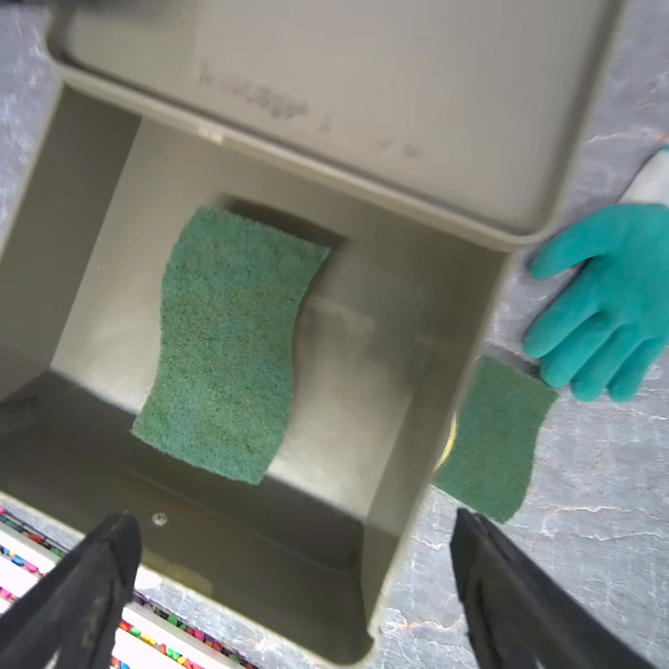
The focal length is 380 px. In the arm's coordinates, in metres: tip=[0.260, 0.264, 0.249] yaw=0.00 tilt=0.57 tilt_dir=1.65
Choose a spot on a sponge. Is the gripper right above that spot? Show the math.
Sponge: pixel (229, 347)
Where the gripper would land: (301, 454)
Offset right in the image ≈ -0.033 m
Offset up in the image ≈ 0.050 m
Image right, in the arm's axes = (cos(yaw), sin(yaw)) = (cos(0.00), sin(0.00)) = (1.000, 0.000)
Image up, in the arm's axes = (-sin(yaw), cos(yaw)) = (0.000, 1.000)
Move = offset right × image right + offset up × image up = -0.033 × (1.000, 0.000) + 0.050 × (0.000, 1.000) = (-0.033, 0.050) m
New position = tip + move = (0.260, 0.264) + (-0.033, 0.050) = (0.227, 0.314) m
Distance to move = √((-0.033)² + 0.050²) = 0.060 m
Lined up (within 0.02 m)? 0.060 ≥ 0.02, so no
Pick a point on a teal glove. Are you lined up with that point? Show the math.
Teal glove: pixel (610, 300)
Where the gripper would land: (301, 454)
Offset right in the image ≈ 0.251 m
Offset up in the image ≈ 0.096 m
Image right, in the arm's axes = (cos(yaw), sin(yaw)) = (cos(0.00), sin(0.00)) = (1.000, 0.000)
Image up, in the arm's axes = (-sin(yaw), cos(yaw)) = (0.000, 1.000)
Move = offset right × image right + offset up × image up = 0.251 × (1.000, 0.000) + 0.096 × (0.000, 1.000) = (0.251, 0.096) m
New position = tip + move = (0.260, 0.264) + (0.251, 0.096) = (0.511, 0.360) m
Distance to move = √(0.251² + 0.096²) = 0.269 m
Lined up (within 0.02 m)? 0.269 ≥ 0.02, so no
